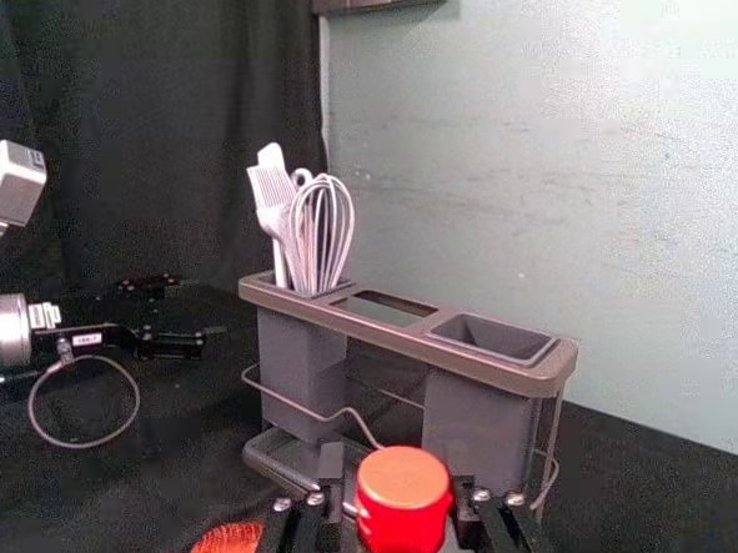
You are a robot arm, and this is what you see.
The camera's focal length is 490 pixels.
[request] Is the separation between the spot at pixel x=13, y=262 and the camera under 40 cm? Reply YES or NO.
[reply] NO
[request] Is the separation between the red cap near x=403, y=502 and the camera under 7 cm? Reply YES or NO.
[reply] NO
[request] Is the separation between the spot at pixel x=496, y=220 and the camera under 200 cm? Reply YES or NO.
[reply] YES
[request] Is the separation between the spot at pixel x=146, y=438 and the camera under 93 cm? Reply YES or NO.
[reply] YES
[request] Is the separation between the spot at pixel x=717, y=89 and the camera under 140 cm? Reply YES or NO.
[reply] YES
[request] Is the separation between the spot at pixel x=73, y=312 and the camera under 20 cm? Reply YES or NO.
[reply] NO
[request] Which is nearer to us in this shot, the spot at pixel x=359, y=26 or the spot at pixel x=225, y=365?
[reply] spot at pixel x=225, y=365
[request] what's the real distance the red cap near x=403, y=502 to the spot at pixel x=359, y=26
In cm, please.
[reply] 91.9
